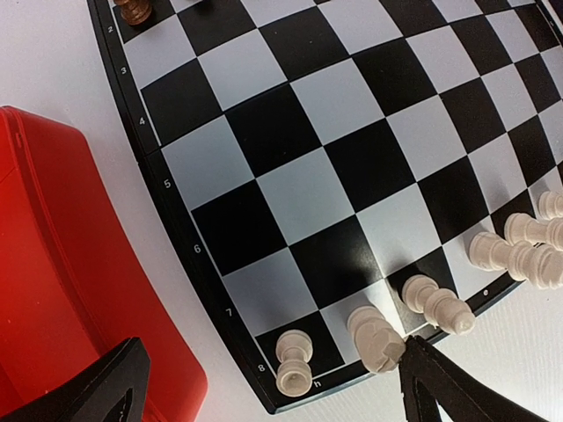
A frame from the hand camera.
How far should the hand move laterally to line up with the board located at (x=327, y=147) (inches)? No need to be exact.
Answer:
1 in right.
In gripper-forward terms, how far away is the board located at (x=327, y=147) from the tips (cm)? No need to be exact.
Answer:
6 cm.
